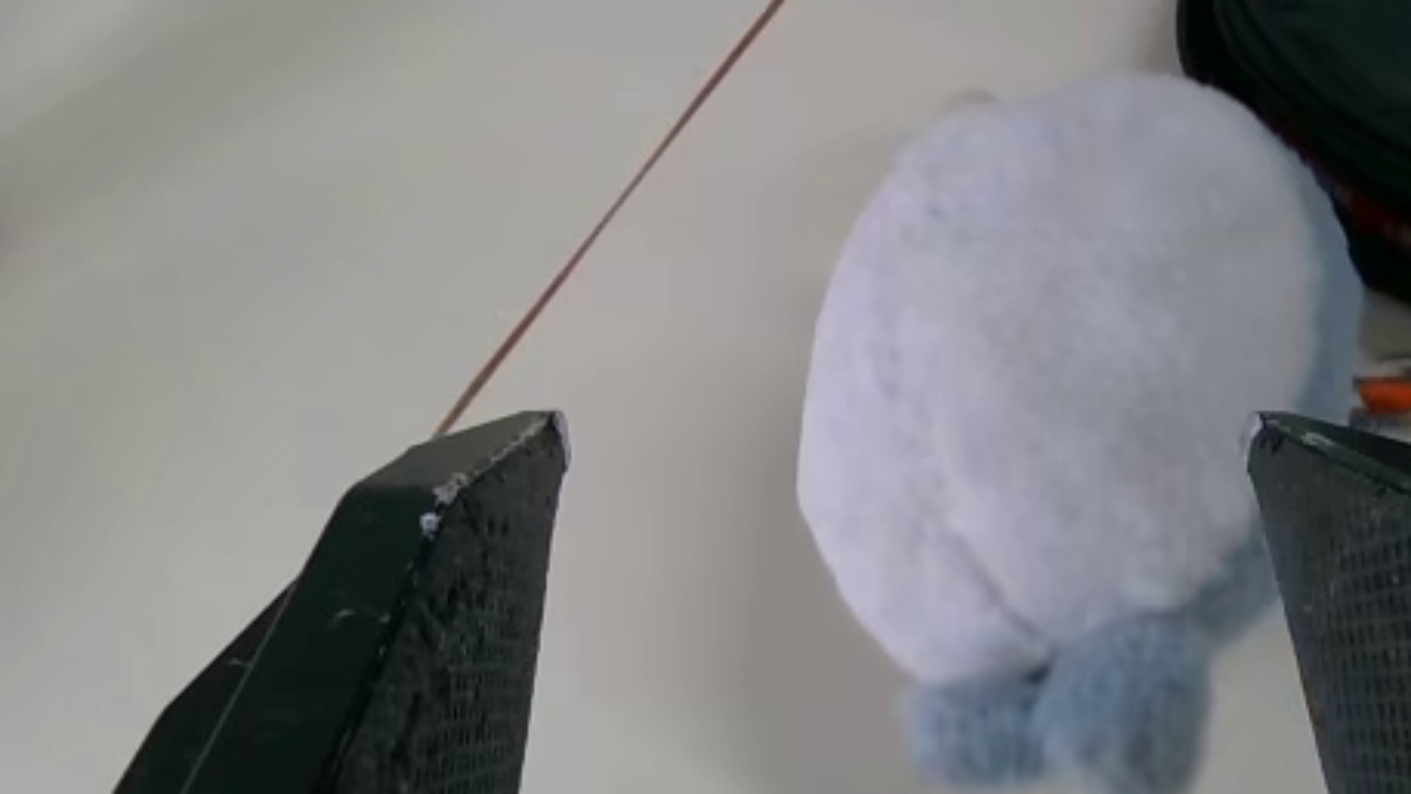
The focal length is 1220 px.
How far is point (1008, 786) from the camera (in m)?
0.142
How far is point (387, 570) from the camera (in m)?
0.070
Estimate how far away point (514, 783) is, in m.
0.088
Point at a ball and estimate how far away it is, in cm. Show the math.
Position in the image: (1066, 390)
Opposite edges: (914, 751), (1201, 88)
Size in pixels = √((1201 - 914)² + (751 - 88)²) = 722 px
Actual size ≈ 9.3 cm
Depth = focal length · actual size / size in pixels = 1220 · 9.3 / 722 = 15.7 cm
